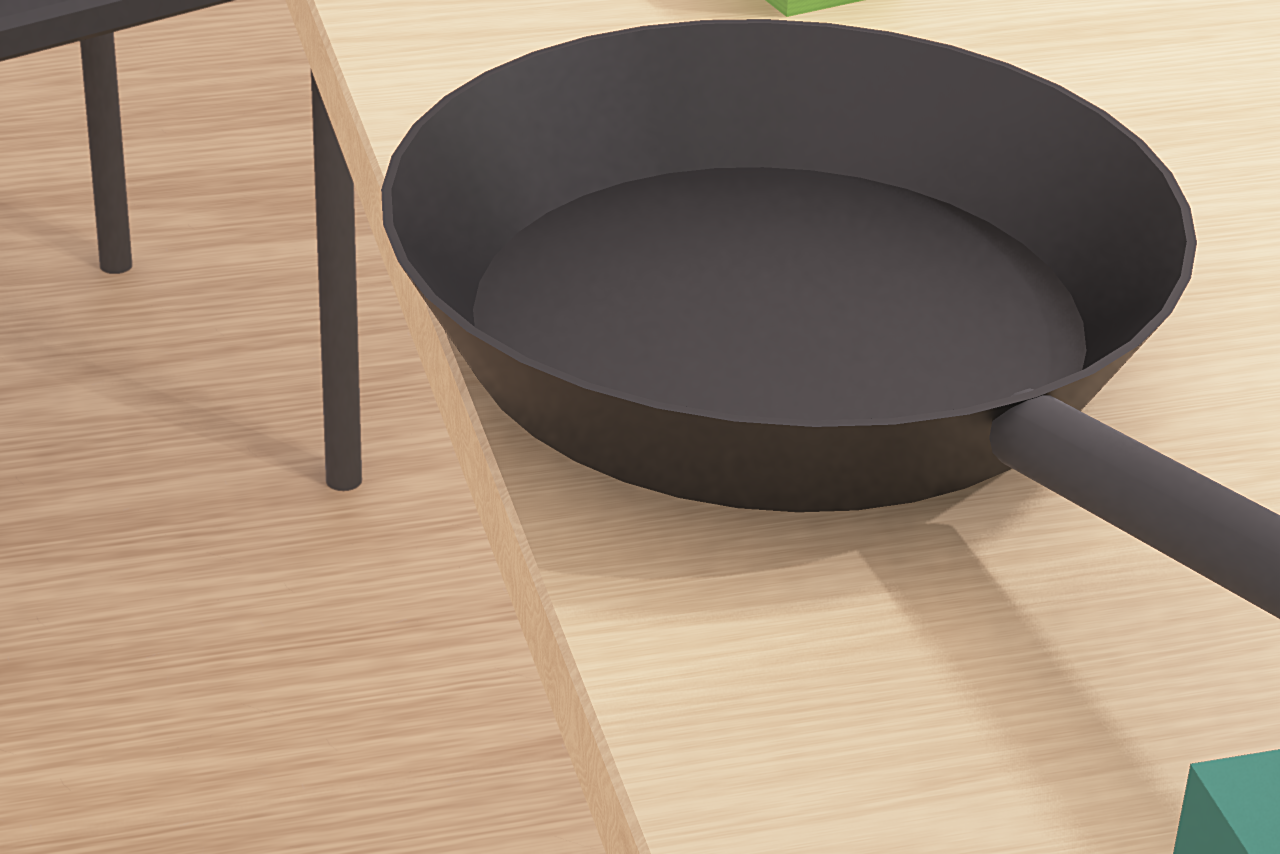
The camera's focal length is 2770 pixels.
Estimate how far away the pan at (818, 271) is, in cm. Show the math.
Actual size ≈ 22.8 cm
Edges: (383, 184), (1148, 337)
Size in pixels = √((1148 - 383)² + (337 - 184)²) = 780 px
Distance = focal length · actual size / size in pixels = 2770 · 22.8 / 780 = 81.0 cm
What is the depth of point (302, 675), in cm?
193.5
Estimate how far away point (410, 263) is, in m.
0.781
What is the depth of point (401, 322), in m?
2.320
